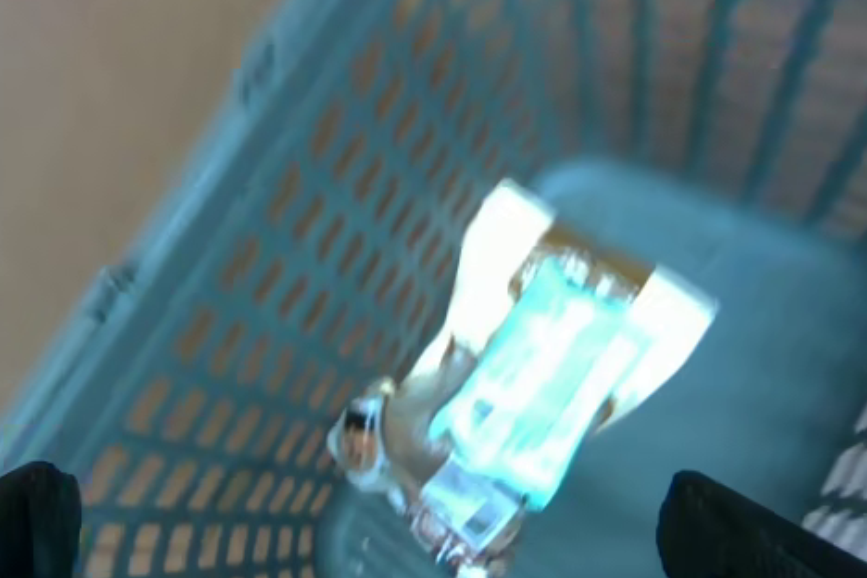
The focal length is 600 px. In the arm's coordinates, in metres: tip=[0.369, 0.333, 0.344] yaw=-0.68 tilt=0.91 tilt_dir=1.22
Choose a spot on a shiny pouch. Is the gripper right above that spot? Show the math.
Shiny pouch: at (554, 386)
Where the gripper would land: (559, 524)
Error right in the image: about 0.011 m
Error up in the image: about 0.074 m
Image right, in the arm's axes = (cos(yaw), sin(yaw)) = (cos(-0.68), sin(-0.68)) = (0.778, -0.629)
Image up, in the arm's axes = (-sin(yaw), cos(yaw)) = (0.629, 0.778)
Move = error right * image right + error up * image up = 0.011 * (0.778, -0.629) + 0.074 * (0.629, 0.778) = (0.055, 0.051) m
Goal = tip + move = (0.369, 0.333) + (0.055, 0.051) = (0.424, 0.384) m
Distance to move = sqrt(0.055^2 + 0.051^2) = 0.075 m
Lined up (within 0.02 m)? 0.075 >= 0.02, so no
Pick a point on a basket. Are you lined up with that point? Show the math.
Basket: at (230, 267)
Where the gripper would land: (559, 524)
Error right in the image: about -0.103 m
Error up in the image: about 0.100 m
Image right, in the arm's axes = (cos(yaw), sin(yaw)) = (cos(-0.68), sin(-0.68)) = (0.778, -0.629)
Image up, in the arm's axes = (-sin(yaw), cos(yaw)) = (0.629, 0.778)
Move = error right * image right + error up * image up = -0.103 * (0.778, -0.629) + 0.100 * (0.629, 0.778) = (-0.017, 0.143) m
Goal = tip + move = (0.369, 0.333) + (-0.017, 0.143) = (0.352, 0.476) m
Distance to move = sqrt((-0.017)^2 + 0.143^2) = 0.144 m
Lined up (within 0.02 m)? 0.144 >= 0.02, so no
